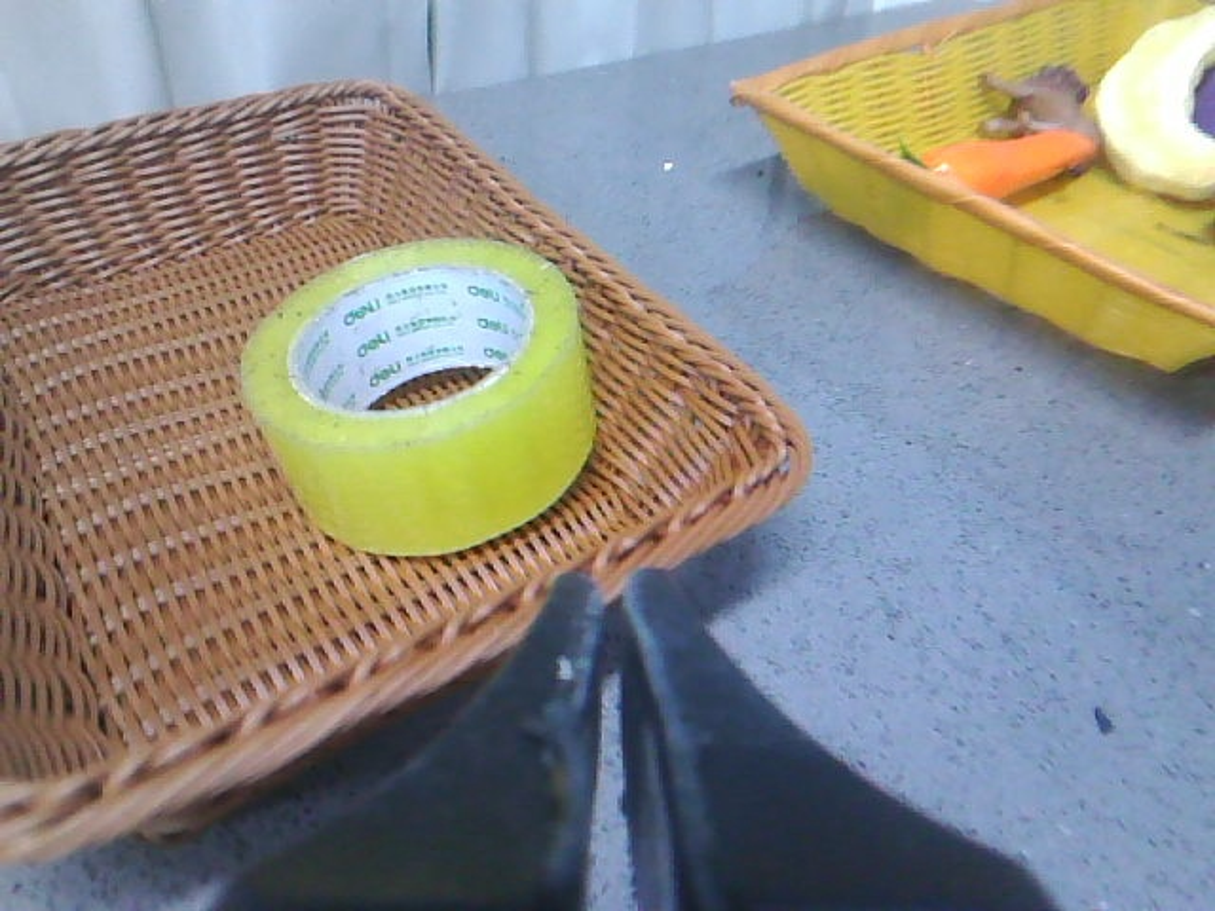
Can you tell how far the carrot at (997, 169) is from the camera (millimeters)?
479 mm

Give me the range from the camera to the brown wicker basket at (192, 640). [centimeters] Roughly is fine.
28 cm

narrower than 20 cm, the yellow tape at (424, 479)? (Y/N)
Y

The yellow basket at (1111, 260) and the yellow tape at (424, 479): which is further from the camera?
The yellow basket

